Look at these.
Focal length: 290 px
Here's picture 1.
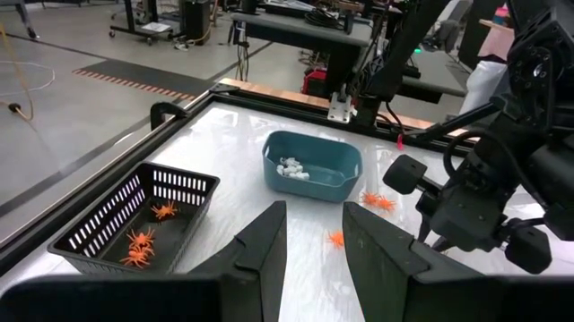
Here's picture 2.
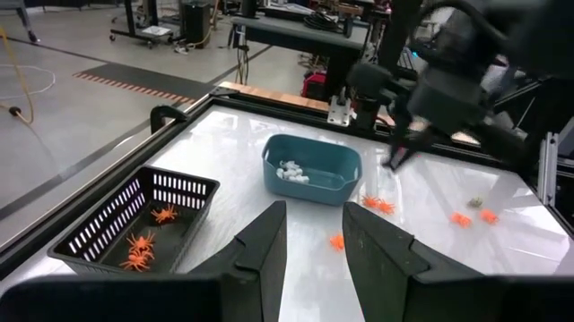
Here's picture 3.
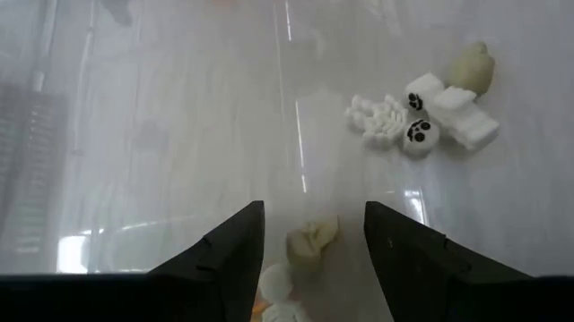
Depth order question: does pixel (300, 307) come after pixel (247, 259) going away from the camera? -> Yes.
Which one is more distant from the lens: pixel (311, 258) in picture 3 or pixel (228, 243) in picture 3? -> Pixel (311, 258) in picture 3.
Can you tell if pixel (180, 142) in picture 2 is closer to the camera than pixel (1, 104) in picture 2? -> Yes.
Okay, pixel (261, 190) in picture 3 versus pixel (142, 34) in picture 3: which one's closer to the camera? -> Pixel (261, 190) in picture 3.
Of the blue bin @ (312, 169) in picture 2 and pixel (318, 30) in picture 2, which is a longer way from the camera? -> Pixel (318, 30) in picture 2.
